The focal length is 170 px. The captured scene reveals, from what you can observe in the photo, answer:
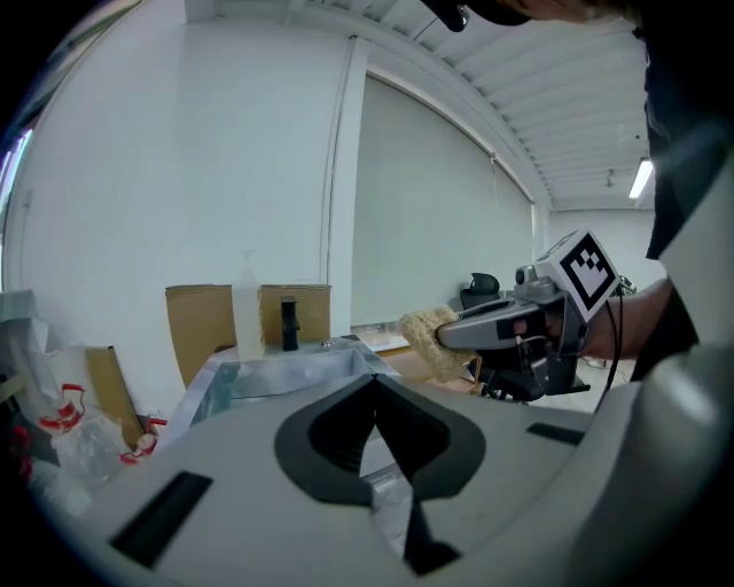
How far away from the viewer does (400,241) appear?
106.6 centimetres

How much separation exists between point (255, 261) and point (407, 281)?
2.853 ft

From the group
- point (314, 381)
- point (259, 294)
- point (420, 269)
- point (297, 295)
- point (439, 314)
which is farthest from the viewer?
point (420, 269)

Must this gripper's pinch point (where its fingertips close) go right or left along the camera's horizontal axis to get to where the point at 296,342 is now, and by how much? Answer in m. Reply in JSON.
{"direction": "left", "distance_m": 0.248}

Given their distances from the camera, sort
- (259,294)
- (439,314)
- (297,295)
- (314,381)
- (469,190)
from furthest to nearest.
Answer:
(469,190), (297,295), (314,381), (259,294), (439,314)

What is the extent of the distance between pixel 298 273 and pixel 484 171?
2.26 metres

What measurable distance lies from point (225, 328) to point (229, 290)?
0.442ft

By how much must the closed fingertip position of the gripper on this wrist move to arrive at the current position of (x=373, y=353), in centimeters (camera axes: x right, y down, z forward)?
(0.0, 15.4, 43.1)

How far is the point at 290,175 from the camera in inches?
22.23

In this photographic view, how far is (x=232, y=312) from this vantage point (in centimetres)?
50.2

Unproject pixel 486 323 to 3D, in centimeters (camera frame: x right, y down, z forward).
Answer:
(10.9, 3.2, 14.3)

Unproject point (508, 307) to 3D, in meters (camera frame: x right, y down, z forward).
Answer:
(0.144, 0.019, 0.153)

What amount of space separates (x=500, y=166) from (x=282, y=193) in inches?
111.51

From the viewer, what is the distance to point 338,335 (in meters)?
0.70

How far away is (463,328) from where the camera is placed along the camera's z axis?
0.515 ft

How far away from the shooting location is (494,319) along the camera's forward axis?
0.459 feet

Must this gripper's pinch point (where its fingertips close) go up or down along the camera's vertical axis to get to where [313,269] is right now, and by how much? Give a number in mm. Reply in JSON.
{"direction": "up", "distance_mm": 131}

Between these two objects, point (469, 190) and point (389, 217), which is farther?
point (469, 190)

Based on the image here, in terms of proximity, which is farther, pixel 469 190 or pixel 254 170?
pixel 469 190

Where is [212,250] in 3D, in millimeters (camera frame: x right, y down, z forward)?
(-546, -137, 469)

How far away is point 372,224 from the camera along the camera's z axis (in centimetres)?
95.8

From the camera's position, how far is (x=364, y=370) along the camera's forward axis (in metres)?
0.50

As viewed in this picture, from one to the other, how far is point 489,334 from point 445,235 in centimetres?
130.2

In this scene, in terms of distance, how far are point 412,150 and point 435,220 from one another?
0.55 metres

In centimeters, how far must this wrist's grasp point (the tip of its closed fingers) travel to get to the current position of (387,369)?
37.4

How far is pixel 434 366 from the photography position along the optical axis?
16.9 cm

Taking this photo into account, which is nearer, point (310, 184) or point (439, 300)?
point (310, 184)
